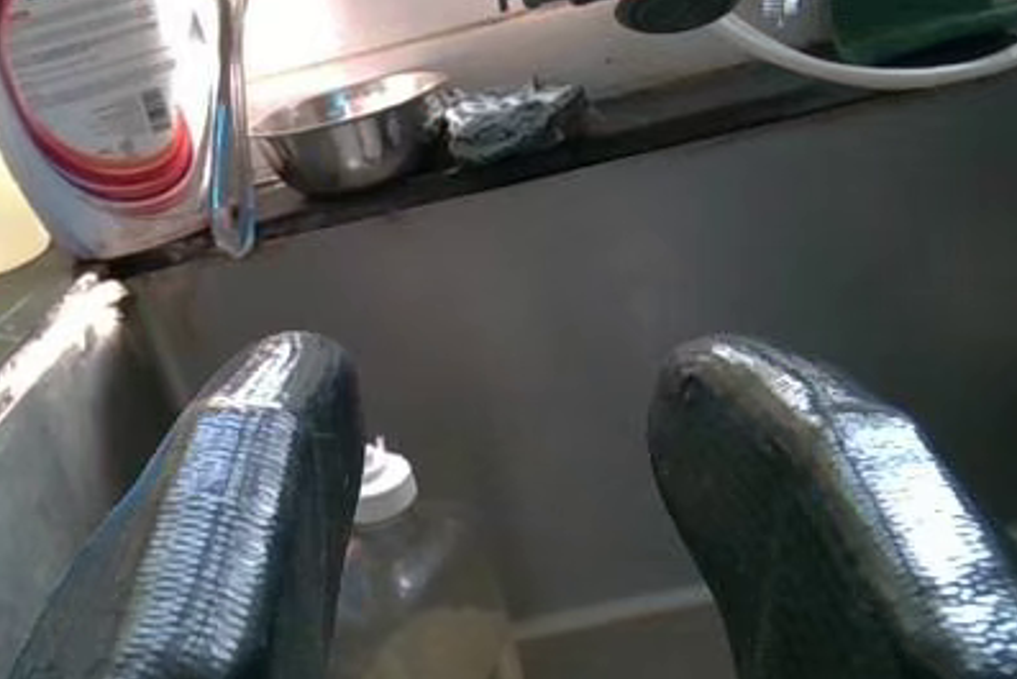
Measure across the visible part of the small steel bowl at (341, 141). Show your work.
Actual size ~ 6.8 cm
Edges: (272, 163), (429, 115)
Size in the image = sqrt((429 - 272)**2 + (163 - 115)**2) = 164 px
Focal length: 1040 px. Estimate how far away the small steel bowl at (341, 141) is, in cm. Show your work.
Depth = focal length * actual size / size in the image = 1040 * 6.8 / 164 = 43.1 cm
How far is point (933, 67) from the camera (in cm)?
40.1
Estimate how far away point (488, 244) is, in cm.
43.3
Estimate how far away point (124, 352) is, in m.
0.426
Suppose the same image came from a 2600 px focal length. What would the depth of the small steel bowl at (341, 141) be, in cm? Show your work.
Depth = focal length * actual size / size in the image = 2600 * 6.8 / 164 = 107.8 cm
